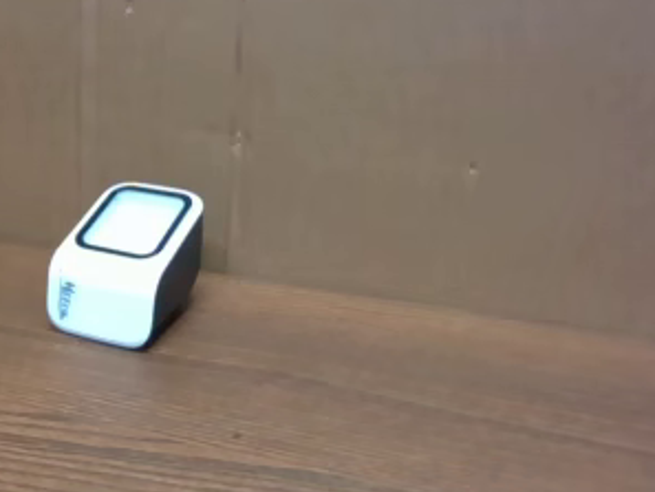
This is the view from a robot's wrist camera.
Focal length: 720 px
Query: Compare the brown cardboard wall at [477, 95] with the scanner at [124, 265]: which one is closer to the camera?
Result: the scanner
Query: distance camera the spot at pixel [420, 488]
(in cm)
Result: roughly 40.8 centimetres
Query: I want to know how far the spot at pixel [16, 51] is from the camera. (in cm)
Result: roughly 63.2 centimetres
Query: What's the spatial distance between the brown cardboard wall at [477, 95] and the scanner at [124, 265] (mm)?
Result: roughly 301 millimetres
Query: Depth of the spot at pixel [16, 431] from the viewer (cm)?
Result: roughly 40.0 centimetres
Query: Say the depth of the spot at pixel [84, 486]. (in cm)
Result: roughly 36.6 centimetres
